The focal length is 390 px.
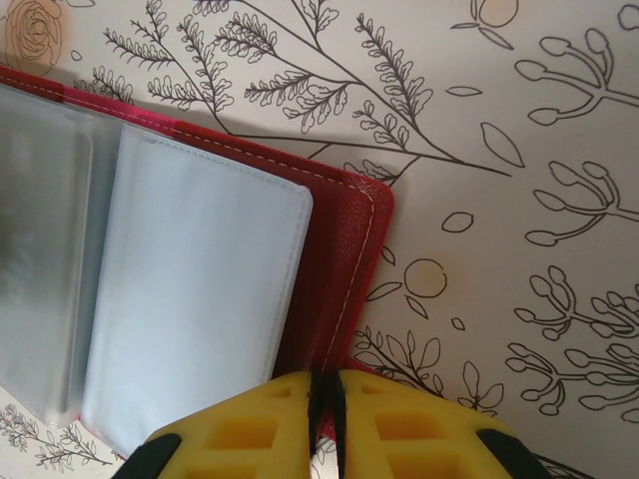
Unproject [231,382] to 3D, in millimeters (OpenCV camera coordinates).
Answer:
(-22, 34, 92)

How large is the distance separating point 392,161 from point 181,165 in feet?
0.160

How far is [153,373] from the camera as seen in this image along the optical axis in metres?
0.102

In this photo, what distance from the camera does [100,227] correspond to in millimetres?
105

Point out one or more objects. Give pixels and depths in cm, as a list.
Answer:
- card holder [344, 249]: 8.7 cm

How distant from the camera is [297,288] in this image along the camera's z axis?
0.299 ft

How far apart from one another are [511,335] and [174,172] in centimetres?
8.3

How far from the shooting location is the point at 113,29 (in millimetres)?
109

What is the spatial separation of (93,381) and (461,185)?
116 millimetres

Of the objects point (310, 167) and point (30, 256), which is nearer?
point (310, 167)

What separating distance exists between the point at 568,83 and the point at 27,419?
197mm

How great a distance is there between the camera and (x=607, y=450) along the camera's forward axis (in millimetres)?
75

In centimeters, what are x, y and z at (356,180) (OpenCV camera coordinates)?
(0.8, -1.3, 8.6)

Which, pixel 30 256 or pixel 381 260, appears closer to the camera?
pixel 381 260

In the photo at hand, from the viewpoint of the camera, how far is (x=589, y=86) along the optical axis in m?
0.070

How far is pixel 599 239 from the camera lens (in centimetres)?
7.2

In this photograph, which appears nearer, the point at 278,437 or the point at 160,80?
the point at 278,437

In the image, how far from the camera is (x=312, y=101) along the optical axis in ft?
0.294
